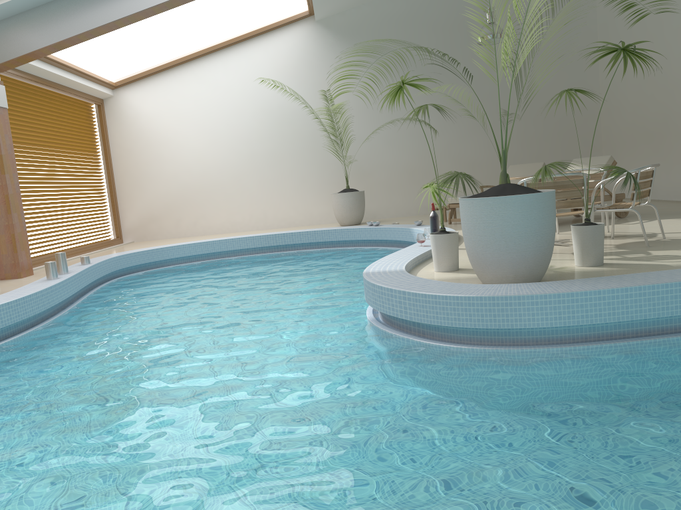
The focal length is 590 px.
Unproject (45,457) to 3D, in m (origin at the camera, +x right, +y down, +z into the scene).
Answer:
(-1.31, 0.90, 2.63)

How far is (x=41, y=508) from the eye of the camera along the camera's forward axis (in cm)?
218

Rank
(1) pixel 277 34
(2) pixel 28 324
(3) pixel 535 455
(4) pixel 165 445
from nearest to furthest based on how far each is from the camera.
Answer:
(3) pixel 535 455 < (4) pixel 165 445 < (2) pixel 28 324 < (1) pixel 277 34

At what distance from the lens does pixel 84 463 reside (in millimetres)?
2527

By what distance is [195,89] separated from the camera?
12.2m

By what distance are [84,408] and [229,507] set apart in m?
1.53

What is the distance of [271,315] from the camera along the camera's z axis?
5144mm

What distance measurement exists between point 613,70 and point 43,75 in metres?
10.4

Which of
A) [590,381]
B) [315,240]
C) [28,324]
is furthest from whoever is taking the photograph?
[315,240]

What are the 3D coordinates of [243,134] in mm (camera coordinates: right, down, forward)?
(-2014, -2512, 12273)

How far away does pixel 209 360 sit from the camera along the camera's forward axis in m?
3.94

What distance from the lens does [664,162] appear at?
9990mm

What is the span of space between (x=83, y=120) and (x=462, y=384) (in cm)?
1100

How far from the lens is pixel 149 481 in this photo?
2309 mm

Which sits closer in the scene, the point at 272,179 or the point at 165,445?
the point at 165,445

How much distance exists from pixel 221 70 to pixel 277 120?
154cm

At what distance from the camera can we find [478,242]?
404 cm

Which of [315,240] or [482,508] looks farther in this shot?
[315,240]

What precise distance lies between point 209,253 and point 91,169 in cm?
379

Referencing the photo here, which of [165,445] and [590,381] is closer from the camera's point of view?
[165,445]

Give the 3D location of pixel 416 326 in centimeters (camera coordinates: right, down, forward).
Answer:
(52, 49, 406)

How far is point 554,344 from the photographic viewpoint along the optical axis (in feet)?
11.6

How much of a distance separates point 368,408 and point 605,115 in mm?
11156
